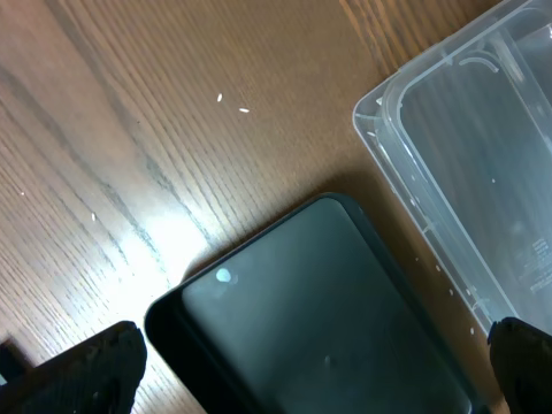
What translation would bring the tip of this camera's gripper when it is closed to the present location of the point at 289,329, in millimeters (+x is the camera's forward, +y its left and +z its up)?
(234, -3, -74)

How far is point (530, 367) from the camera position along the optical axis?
7.4 centimetres

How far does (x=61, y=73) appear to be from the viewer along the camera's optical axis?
30.7 cm

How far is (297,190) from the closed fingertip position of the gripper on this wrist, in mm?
221

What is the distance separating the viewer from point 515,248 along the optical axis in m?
0.304

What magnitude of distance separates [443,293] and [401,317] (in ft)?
0.139

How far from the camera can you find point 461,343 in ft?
1.051

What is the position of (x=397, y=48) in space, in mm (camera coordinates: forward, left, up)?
(288, -97, 126)

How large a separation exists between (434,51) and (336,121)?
0.096 m

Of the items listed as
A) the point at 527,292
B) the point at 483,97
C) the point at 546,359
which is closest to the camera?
the point at 546,359

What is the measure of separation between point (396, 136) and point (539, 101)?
0.123 metres

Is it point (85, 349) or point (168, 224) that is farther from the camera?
point (168, 224)

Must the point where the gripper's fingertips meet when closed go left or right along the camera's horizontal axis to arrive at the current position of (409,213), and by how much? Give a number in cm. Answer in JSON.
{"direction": "right", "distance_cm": 10.5}

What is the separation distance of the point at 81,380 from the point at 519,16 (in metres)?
0.359

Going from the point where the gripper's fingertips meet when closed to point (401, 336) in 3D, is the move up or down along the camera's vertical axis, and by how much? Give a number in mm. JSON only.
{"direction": "down", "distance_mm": 82}

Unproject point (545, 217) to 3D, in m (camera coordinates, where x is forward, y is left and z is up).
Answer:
(0.299, -0.233, -0.009)

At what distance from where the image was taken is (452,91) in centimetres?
28.9

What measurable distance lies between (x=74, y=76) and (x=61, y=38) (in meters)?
0.029

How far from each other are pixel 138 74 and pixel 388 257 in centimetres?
25.1

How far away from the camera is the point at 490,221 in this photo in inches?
11.90

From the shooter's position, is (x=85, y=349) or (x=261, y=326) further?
(x=261, y=326)

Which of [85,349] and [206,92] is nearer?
[85,349]

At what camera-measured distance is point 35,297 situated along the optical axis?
1.109ft

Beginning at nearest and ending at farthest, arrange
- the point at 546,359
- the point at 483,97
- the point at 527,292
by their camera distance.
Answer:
the point at 546,359 → the point at 483,97 → the point at 527,292

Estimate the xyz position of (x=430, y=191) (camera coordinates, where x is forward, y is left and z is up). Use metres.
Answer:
(0.302, -0.130, 0.013)

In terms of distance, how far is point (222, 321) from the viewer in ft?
1.085

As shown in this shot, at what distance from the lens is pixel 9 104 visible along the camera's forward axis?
0.313 m
